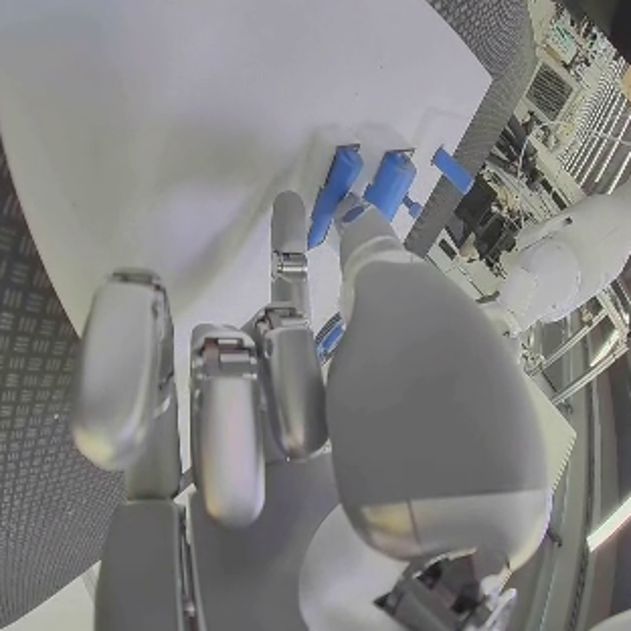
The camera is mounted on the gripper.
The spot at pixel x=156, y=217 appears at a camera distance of 0.082 m.
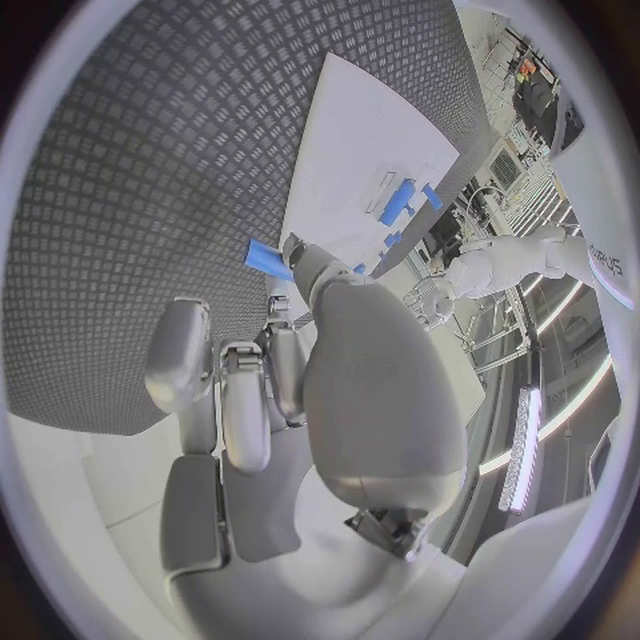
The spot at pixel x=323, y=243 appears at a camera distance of 0.236 m.
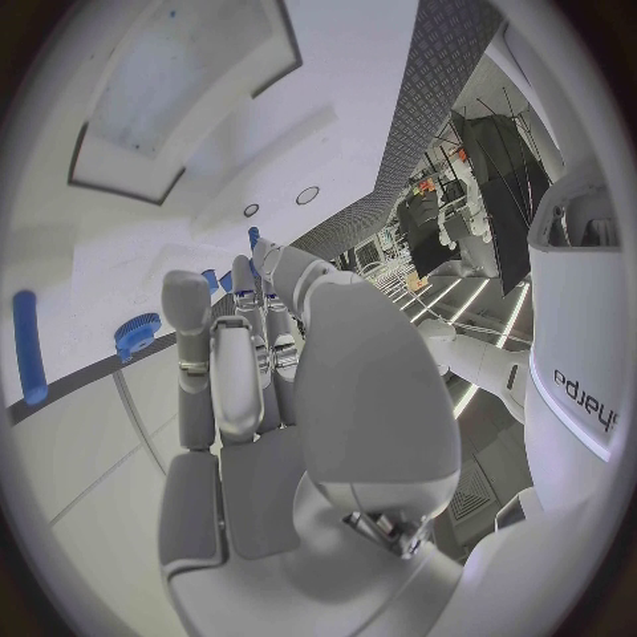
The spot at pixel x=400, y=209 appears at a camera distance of 1.519 m.
